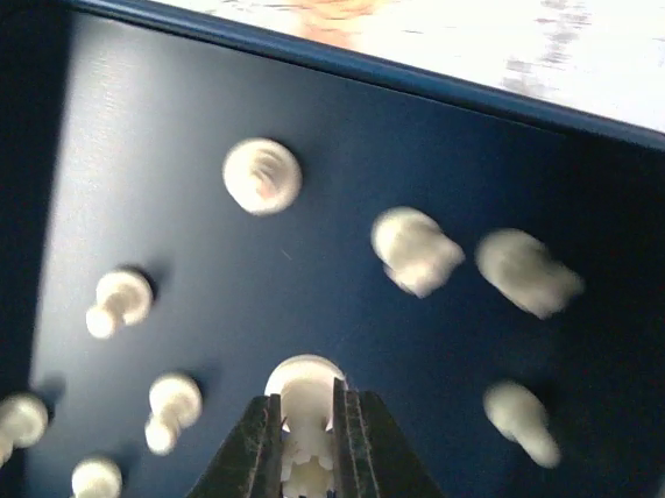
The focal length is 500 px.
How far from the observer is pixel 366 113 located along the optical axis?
0.138 metres

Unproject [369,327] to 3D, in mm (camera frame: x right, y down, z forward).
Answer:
(11, 24, 156)

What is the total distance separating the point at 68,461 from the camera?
16.4cm

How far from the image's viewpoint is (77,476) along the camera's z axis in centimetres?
15.9

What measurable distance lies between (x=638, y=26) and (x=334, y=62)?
10.3cm

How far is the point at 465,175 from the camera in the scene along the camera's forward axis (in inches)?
5.68

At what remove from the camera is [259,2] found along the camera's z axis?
0.132 meters

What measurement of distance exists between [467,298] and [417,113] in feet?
0.188

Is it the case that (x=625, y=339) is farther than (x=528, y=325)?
No

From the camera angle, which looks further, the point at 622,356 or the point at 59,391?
the point at 59,391

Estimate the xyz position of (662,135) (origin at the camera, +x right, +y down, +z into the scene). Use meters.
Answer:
(0.057, -0.020, 0.088)

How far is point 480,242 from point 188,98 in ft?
0.306

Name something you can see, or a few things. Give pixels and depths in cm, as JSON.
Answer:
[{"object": "dark blue tray", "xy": [160, 113], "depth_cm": 13.6}]

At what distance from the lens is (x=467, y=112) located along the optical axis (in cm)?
13.9

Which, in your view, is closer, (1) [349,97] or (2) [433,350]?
(1) [349,97]

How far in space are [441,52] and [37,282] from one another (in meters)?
0.136

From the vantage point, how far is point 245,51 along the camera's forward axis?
132 mm

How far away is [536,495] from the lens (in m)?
0.156
